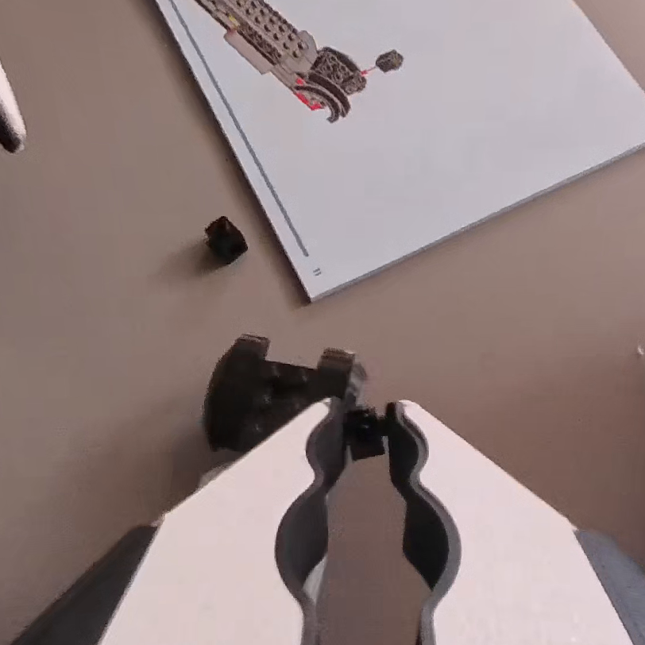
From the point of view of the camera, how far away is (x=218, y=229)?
0.210 m

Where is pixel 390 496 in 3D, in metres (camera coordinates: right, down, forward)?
(0.019, 0.049, 0.171)

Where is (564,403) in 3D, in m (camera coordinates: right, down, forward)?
(0.069, 0.024, 0.176)

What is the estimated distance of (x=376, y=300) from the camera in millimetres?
201

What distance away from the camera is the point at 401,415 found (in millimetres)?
127

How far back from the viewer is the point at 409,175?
219 mm

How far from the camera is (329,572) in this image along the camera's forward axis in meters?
0.163

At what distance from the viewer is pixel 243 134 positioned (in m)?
0.236

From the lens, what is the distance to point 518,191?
210mm

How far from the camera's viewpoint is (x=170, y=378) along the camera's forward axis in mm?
199

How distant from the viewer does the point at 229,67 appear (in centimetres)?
25.0
